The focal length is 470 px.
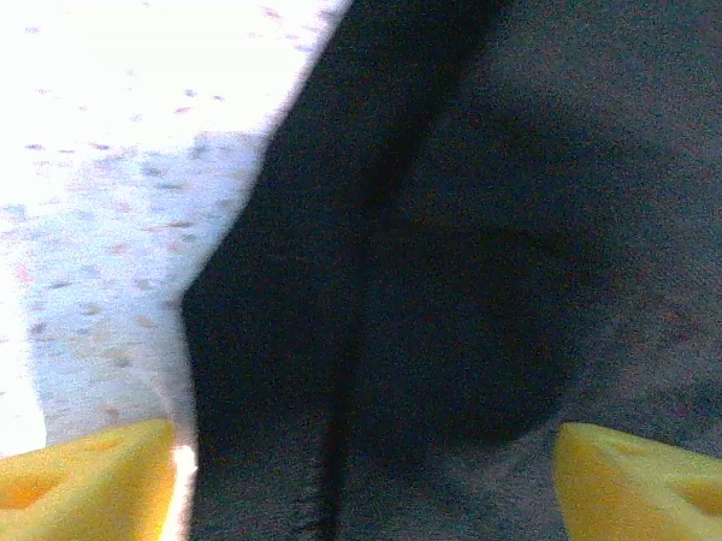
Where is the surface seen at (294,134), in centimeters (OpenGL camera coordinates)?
(-1.2, 2.5, -8.6)

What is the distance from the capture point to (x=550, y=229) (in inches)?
3.80

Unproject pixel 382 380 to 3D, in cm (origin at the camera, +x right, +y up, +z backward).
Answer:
(0.4, -2.3, -9.7)

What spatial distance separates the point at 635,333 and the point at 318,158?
0.08m

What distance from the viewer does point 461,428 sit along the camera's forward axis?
10.1cm

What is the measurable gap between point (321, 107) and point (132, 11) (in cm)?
3.6

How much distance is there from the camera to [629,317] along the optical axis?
0.338 feet

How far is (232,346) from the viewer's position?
0.09m

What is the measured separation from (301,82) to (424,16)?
0.03 m

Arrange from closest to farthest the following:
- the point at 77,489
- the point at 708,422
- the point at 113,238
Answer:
the point at 77,489, the point at 113,238, the point at 708,422

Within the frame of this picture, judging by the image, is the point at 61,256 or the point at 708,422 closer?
the point at 61,256

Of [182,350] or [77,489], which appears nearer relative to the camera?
[77,489]

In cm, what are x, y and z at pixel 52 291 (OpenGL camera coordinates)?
(-5.6, -0.4, -8.4)

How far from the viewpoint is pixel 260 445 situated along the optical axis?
0.10 m

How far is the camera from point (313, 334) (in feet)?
0.30

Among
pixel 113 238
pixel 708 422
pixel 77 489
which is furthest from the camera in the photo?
pixel 708 422

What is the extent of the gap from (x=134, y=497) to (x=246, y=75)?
0.08m

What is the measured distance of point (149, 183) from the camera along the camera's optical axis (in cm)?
8.5

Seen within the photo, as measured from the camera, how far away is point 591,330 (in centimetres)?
10.1

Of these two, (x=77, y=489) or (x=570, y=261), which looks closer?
(x=77, y=489)

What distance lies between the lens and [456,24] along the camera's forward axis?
0.09 metres

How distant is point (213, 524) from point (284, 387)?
34 mm
